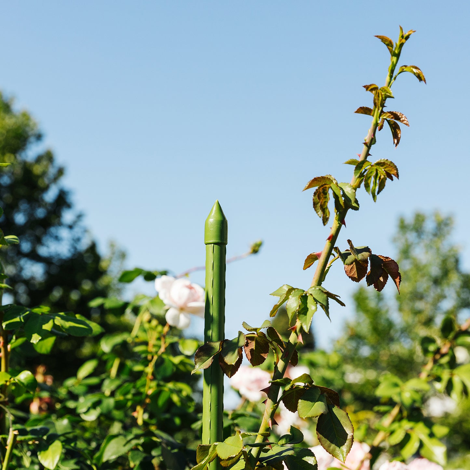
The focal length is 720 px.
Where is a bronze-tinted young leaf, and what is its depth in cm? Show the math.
Pixel: (335, 432)
Edge pixels: (330, 404), (342, 461)
Size in the image = sqrt((342 - 330)^2 + (461 - 404)^2) = 58 px
True size: about 3.9 cm
Distance from the camera = focal length * true size / size in the image = 720 * 3.9 / 58 = 48.4 cm
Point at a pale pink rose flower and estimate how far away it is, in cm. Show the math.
Pixel: (180, 300)
Edge pixels: (163, 275), (190, 322)
Size in the image = sqrt((190 - 163)^2 + (322 - 275)^2) = 54 px
True size: about 5.5 cm
Distance from the camera = focal length * true size / size in the image = 720 * 5.5 / 54 = 73.3 cm
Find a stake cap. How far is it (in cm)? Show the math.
Pixel: (215, 226)
Edge pixels: (215, 242), (217, 200)
Size in the image = sqrt((217 - 215)^2 + (242 - 200)^2) = 42 px
True size: about 3.4 cm
Distance from the camera = focal length * true size / size in the image = 720 * 3.4 / 42 = 58.3 cm
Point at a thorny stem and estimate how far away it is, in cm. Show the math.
Pixel: (319, 270)
Edge pixels: (254, 456), (401, 44)
Size in the image = sqrt((401 - 254)^2 + (456 - 44)^2) = 437 px
True size: about 31.7 cm
Distance from the camera = focal length * true size / size in the image = 720 * 31.7 / 437 = 52.2 cm
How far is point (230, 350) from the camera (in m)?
0.517
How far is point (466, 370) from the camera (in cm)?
84.9
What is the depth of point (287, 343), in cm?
52.5
